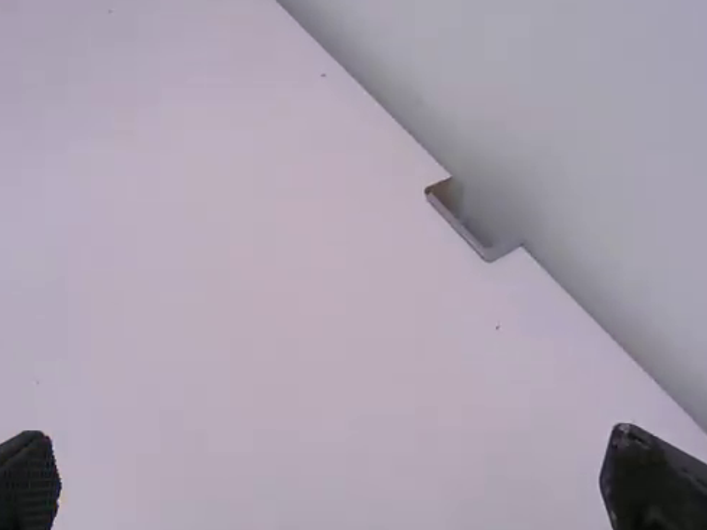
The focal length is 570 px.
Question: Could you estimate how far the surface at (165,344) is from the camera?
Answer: 26.8 centimetres

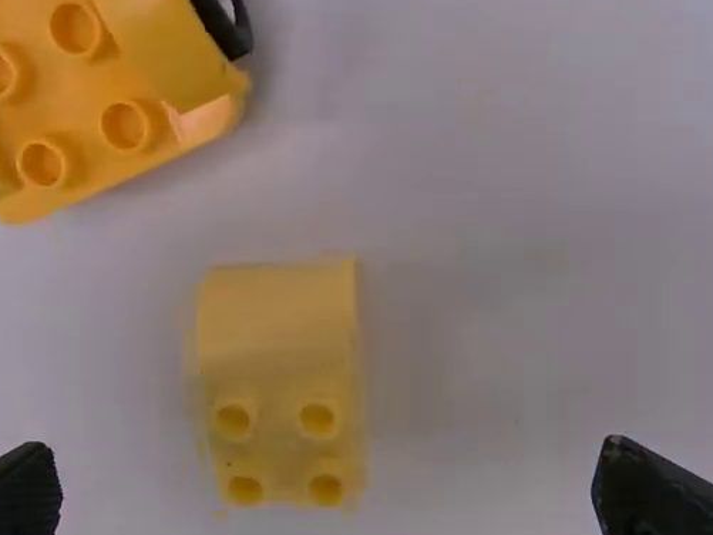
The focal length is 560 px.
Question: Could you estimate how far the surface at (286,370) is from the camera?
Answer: 10.3 centimetres

